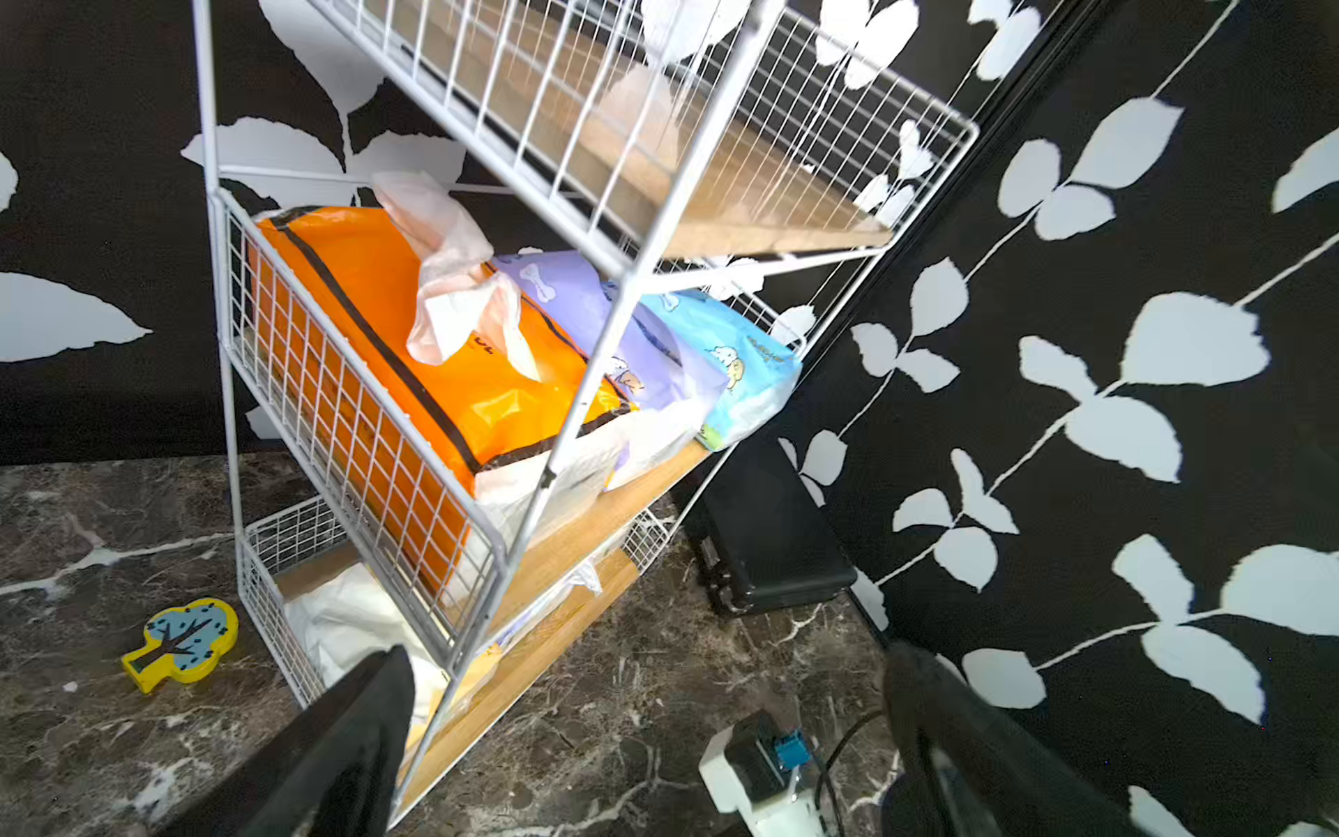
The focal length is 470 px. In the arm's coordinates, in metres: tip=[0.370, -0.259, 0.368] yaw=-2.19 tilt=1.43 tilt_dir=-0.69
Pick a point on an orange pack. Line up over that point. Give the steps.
Orange pack: pixel (485, 413)
Where the gripper would land: below the picture
Offset right in the picture ≈ -0.054 m
Offset up in the picture ≈ 0.084 m
Picture right, in the arm's axes = (cos(yaw), sin(yaw)) = (cos(-2.19), sin(-2.19)) = (-0.580, -0.814)
Picture up, in the arm's axes = (-sin(yaw), cos(yaw)) = (0.814, -0.580)
Move = offset right × picture right + offset up × picture up = -0.054 × (-0.580, -0.814) + 0.084 × (0.814, -0.580) = (0.100, -0.005) m
Goal = tip + move = (0.370, -0.259) + (0.100, -0.005) = (0.470, -0.264) m
Distance to move = √(0.100² + (-0.005)²) = 0.100 m
Lined up before the move (within 0.02 m)? 0.100 ≥ 0.02, so no
